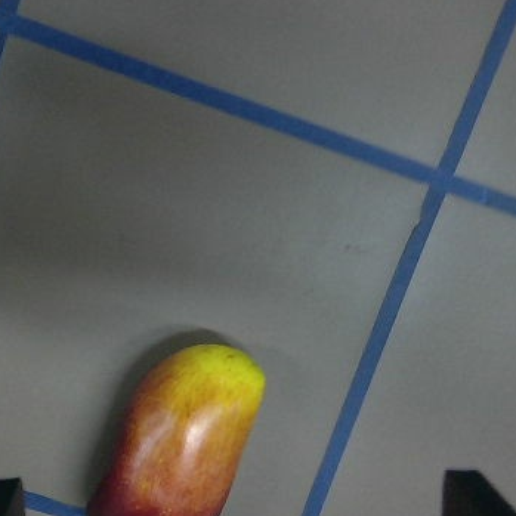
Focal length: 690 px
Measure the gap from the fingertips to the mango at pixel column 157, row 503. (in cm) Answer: 16.6 centimeters
